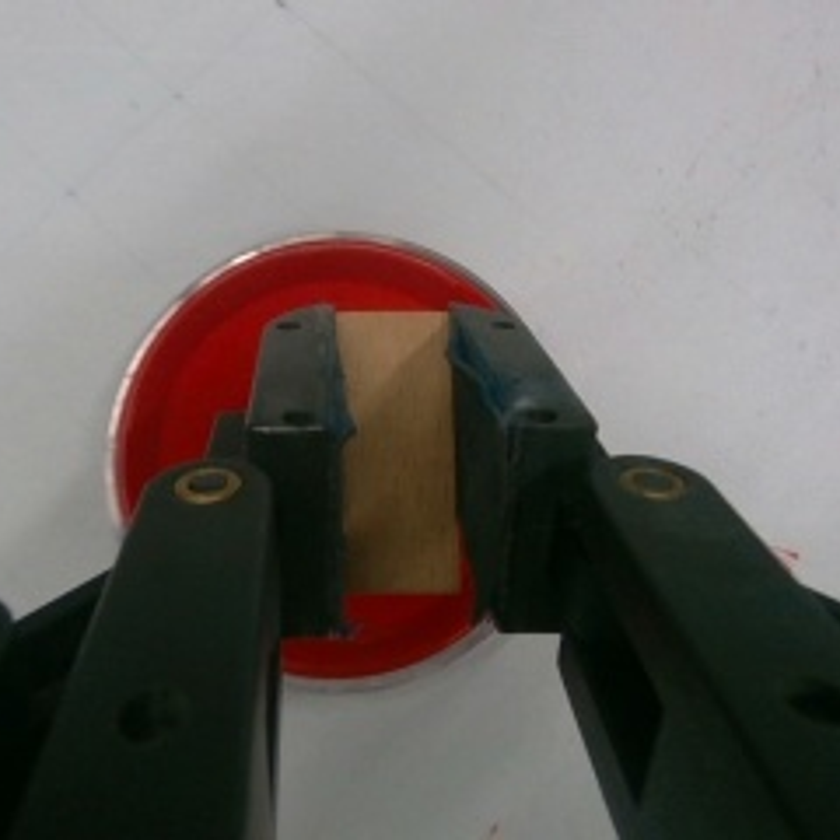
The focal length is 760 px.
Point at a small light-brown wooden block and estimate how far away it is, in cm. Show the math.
Position in the image: (400, 456)
Edges: (394, 314), (405, 598)
Size in the image = sqrt((405 - 394)^2 + (598 - 314)^2) = 284 px
Real size: about 3.8 cm
Depth = focal length * real size / size in the image = 760 * 3.8 / 284 = 10.2 cm
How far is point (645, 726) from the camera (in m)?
0.069
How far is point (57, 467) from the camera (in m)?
0.147
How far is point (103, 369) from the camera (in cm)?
15.0
